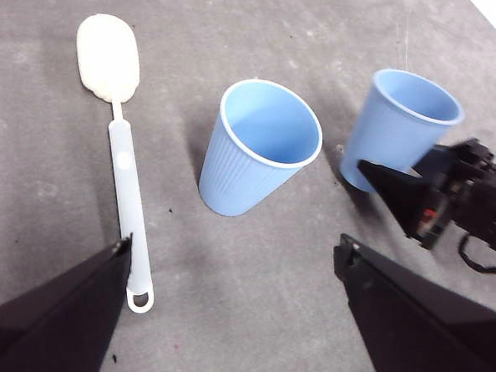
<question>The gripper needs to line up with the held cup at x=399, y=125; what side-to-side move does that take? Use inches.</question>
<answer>5.5 inches to the right or so.</answer>
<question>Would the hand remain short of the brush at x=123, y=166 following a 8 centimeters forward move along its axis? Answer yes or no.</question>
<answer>Yes.</answer>
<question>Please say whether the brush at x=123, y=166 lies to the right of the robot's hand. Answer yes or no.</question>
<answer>No.</answer>
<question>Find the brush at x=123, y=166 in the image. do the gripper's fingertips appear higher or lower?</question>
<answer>The gripper's fingertips are lower in the image.</answer>
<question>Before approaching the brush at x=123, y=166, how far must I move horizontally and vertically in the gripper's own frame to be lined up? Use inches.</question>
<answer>You'd move 3.7 inches to the left and 1.4 inches down.</answer>
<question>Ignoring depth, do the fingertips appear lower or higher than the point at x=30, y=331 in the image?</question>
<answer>In the image, the fingertips appear higher than the point at x=30, y=331.</answer>
